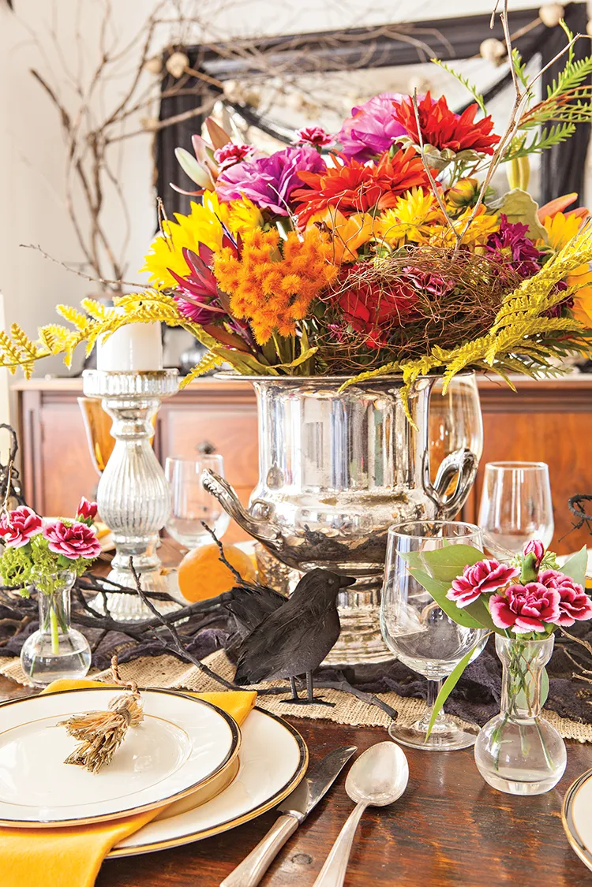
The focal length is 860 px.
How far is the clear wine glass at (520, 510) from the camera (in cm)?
100.6
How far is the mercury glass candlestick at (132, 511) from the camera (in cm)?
99.8
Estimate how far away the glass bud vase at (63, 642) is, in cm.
75.3
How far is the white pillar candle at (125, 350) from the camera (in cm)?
97.4
